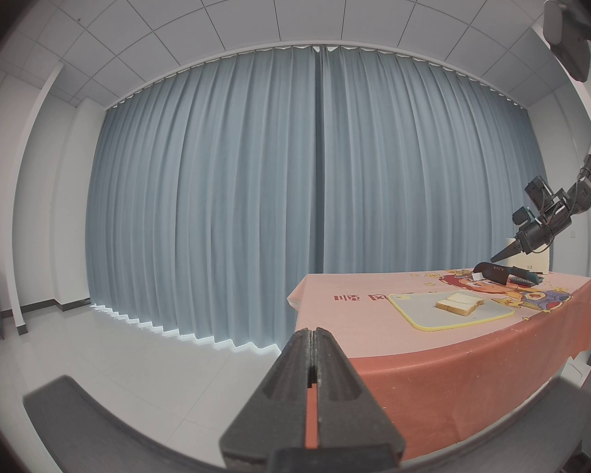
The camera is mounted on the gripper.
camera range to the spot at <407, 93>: 120.5cm.
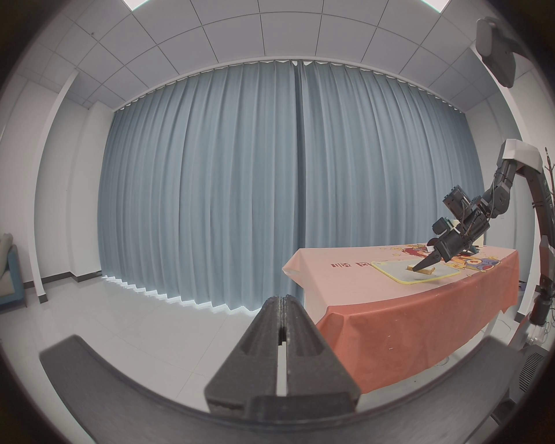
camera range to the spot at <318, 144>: 129.2cm.
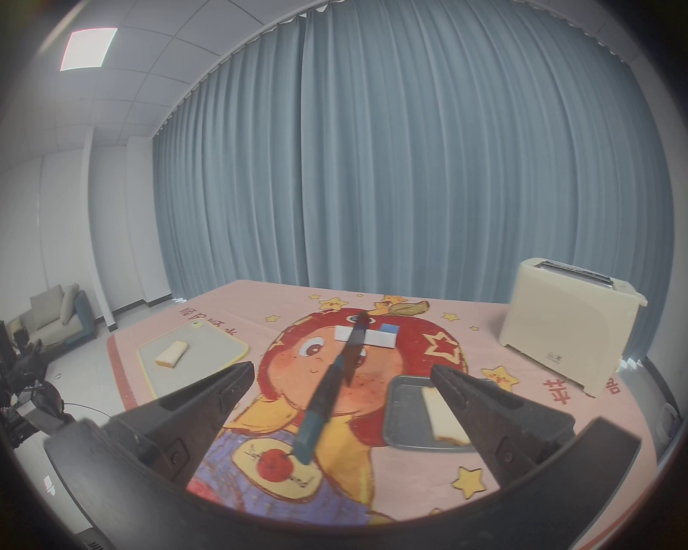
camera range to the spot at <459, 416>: 6.4cm.
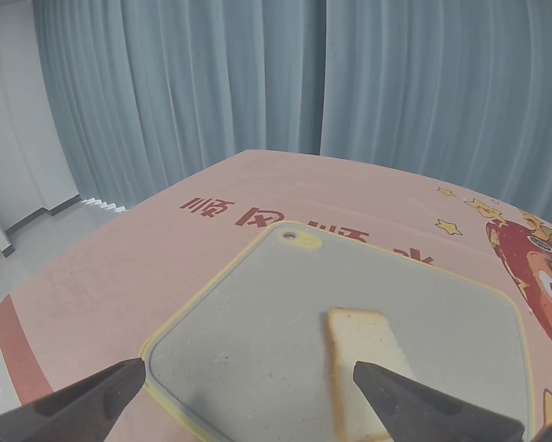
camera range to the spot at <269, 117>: 100.2cm.
